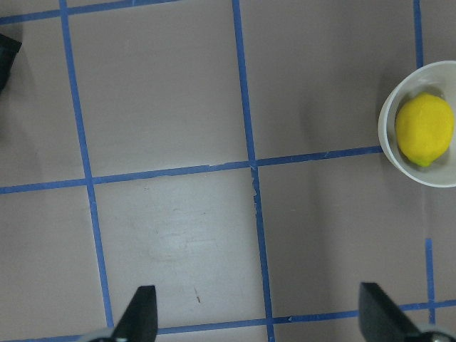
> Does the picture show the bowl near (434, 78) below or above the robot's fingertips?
Above
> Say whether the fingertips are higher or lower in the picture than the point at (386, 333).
Higher
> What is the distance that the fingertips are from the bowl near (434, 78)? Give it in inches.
~16.5 in
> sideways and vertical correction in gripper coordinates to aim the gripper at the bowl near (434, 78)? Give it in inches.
Right 10.1 in; up 5.9 in
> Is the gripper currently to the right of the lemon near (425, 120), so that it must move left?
No
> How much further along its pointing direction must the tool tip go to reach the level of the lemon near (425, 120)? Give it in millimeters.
~260 mm
